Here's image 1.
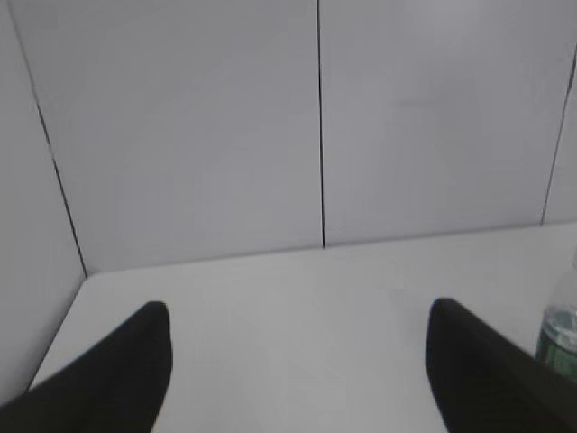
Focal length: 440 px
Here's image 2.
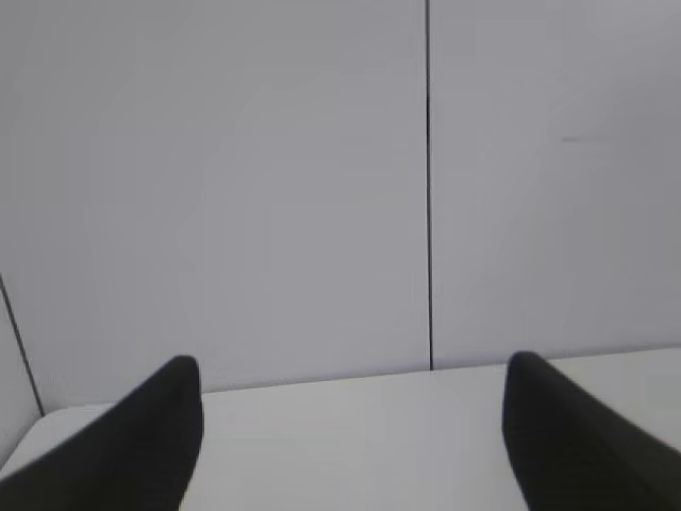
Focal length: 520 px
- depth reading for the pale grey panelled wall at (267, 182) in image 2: 48 centimeters
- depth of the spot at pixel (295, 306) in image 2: 52 centimeters
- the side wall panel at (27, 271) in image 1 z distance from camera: 58 centimeters
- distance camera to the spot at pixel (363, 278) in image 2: 51 centimeters
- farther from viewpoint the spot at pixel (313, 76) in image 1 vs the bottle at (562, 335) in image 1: the spot at pixel (313, 76) in image 1
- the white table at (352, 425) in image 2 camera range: 48 centimeters
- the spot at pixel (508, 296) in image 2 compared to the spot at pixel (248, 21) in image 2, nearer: the spot at pixel (248, 21) in image 2
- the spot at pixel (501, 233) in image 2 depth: 51 centimeters
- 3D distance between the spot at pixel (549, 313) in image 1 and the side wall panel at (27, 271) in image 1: 62 centimeters
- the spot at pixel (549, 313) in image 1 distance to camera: 46 centimeters
